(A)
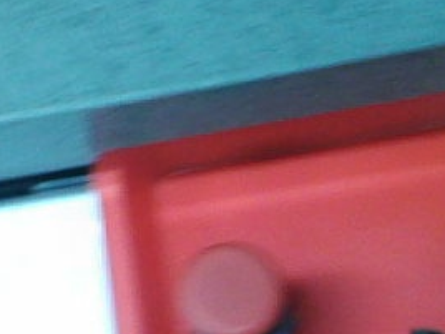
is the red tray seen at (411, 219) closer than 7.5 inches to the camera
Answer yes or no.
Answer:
no
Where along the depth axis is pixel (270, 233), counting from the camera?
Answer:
About 15.1 inches from the camera.
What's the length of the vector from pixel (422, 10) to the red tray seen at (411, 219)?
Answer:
I get 4.0 inches.
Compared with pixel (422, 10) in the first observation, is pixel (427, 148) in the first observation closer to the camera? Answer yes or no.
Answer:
no
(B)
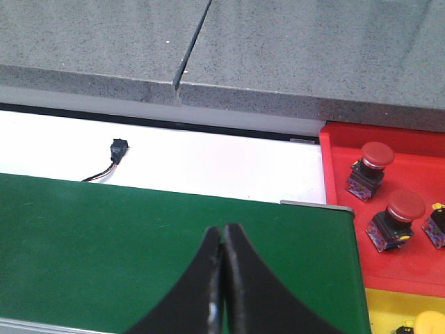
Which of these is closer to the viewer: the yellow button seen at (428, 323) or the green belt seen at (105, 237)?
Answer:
The yellow button is closer.
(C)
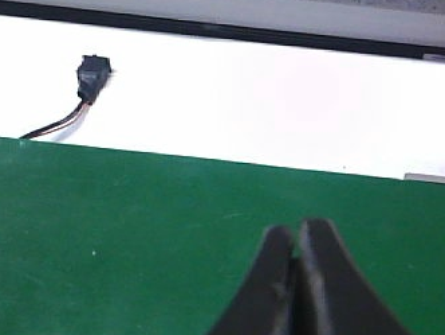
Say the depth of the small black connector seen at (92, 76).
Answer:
Somewhere near 19.6 inches.
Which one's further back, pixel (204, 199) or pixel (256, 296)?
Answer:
The farther one is pixel (204, 199).
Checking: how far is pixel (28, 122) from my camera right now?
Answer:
That's 19.3 inches.
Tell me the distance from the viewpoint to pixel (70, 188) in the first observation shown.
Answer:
16.0 inches.
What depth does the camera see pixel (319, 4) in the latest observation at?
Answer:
It's about 19.3 inches away.
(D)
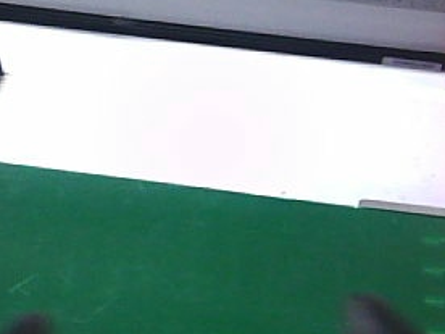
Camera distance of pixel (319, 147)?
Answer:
I'd estimate 18.6 inches.
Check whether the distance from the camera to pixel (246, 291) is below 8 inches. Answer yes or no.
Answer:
no
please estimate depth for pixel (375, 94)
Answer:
It's roughly 19.8 inches from the lens.
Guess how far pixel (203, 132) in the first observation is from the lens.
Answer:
I'd estimate 13.6 inches.
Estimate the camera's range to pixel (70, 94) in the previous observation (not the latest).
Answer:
19.9 inches from the camera.
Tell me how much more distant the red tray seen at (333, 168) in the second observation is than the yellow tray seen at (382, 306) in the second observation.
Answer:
It's 5.5 inches farther away.
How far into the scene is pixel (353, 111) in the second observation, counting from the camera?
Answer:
Its depth is about 18.1 inches.
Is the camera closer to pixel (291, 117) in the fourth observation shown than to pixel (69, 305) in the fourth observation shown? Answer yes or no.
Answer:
no
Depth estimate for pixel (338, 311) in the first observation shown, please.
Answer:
14.3 inches from the camera.
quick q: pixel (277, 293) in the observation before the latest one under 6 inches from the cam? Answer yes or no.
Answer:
yes
